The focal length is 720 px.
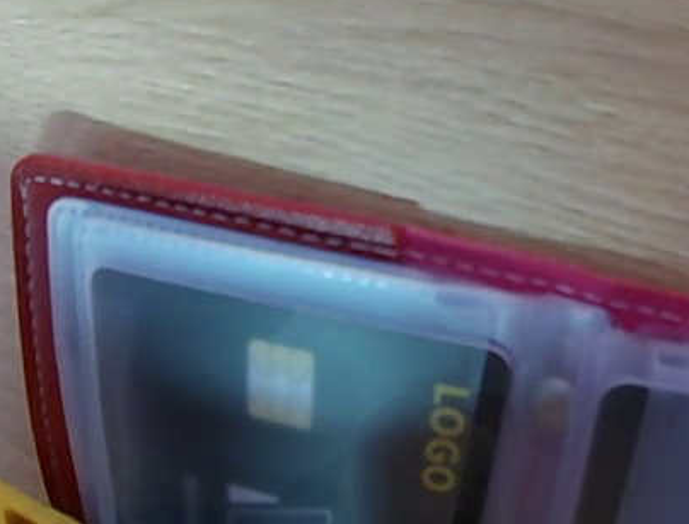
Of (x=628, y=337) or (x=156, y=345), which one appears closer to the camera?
(x=628, y=337)

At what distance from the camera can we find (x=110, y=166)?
0.096m

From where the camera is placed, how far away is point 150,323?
92mm

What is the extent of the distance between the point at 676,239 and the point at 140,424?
75 mm

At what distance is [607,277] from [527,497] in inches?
1.09

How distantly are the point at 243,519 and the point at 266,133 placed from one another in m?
0.053

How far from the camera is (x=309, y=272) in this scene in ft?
0.269

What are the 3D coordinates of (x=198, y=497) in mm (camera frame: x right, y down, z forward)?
(-22, 33, 98)

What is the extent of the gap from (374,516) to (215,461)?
2.3cm

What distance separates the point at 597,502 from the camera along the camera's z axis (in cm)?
7.6

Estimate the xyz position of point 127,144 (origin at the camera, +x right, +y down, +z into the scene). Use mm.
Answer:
(-30, -16, 94)

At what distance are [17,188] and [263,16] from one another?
1.83 inches

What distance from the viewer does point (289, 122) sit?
84 millimetres

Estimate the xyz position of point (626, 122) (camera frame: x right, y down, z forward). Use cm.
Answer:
(2.9, -1.4, 6.9)

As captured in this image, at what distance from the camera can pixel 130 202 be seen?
0.091m

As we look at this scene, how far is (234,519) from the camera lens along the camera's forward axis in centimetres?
9.7

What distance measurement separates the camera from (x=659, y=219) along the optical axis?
70 mm

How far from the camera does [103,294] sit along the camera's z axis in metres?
0.094

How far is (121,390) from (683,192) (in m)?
0.077
